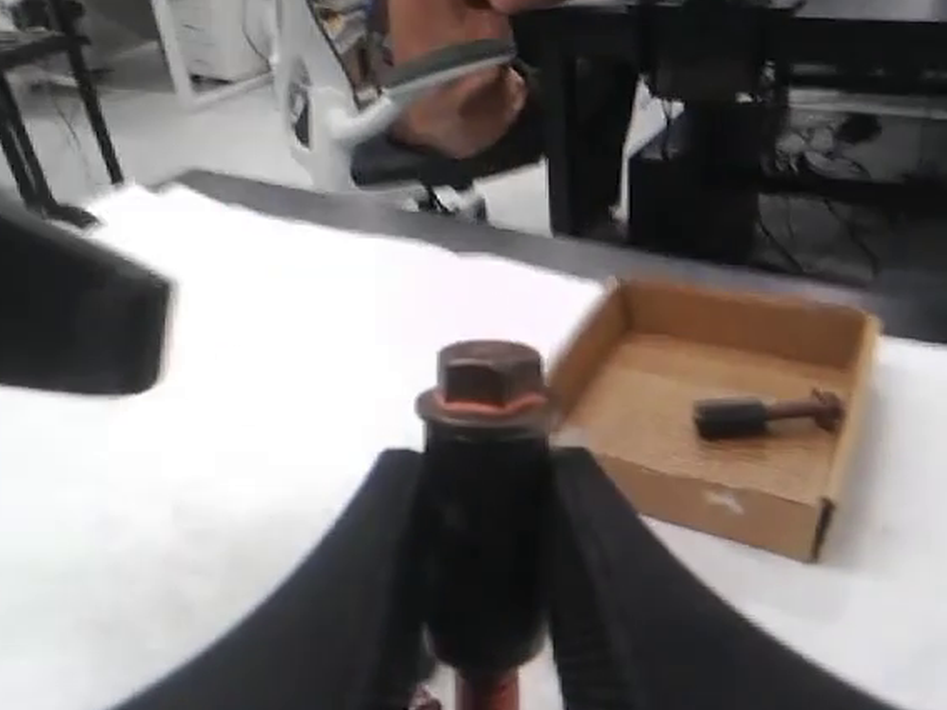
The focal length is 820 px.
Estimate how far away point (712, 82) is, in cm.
130.7
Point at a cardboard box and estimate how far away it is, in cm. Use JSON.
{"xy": [749, 492], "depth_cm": 36.7}
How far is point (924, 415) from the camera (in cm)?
45.2
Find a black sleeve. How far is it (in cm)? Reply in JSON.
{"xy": [484, 552], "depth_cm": 11.1}
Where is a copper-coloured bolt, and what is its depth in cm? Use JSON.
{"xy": [487, 377], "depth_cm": 11.6}
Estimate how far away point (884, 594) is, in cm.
35.7
